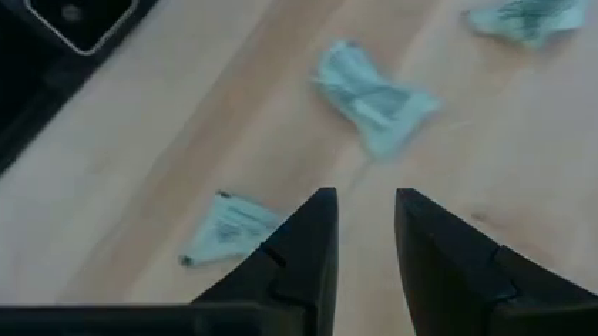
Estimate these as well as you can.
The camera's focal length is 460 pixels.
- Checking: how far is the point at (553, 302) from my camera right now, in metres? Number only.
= 0.060
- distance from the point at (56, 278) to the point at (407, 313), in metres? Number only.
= 0.143
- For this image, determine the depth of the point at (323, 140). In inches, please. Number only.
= 7.7
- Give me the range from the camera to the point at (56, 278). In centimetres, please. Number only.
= 20.2
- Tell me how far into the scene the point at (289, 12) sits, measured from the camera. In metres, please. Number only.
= 0.229
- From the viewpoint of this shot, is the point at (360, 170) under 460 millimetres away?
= Yes.
